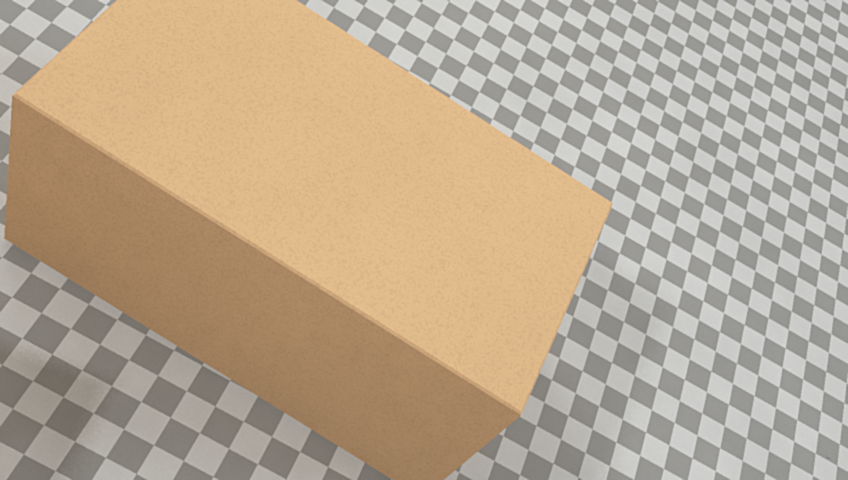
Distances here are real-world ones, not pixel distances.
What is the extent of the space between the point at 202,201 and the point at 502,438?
6.75 inches

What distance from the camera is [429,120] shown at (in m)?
0.369

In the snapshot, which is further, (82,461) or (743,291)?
(743,291)

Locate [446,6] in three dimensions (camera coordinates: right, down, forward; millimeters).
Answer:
(12, -125, 539)

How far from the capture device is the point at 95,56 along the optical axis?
12.99 inches

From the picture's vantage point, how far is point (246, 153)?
0.332 m

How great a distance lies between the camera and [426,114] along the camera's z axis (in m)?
0.370

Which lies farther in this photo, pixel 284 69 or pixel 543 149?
pixel 543 149

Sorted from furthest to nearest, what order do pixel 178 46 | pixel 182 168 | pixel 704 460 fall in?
pixel 704 460 > pixel 178 46 > pixel 182 168

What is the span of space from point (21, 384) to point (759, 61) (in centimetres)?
46.1

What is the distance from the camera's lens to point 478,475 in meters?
0.405

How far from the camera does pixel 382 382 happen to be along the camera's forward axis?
341 mm

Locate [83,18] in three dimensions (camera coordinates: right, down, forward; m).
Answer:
(-0.151, -0.098, 0.448)

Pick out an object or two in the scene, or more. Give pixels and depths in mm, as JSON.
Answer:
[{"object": "box", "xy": [302, 221], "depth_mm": 326}]

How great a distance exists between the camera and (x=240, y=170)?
328 millimetres

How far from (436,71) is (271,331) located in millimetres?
209

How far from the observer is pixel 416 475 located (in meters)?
0.379

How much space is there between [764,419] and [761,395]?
0.012 m
